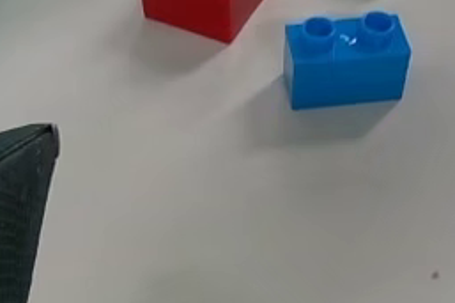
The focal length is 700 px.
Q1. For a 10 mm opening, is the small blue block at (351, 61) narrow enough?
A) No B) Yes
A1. A

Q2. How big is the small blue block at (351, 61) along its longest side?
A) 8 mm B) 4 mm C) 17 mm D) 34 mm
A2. D

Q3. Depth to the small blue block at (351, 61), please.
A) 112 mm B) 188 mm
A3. B

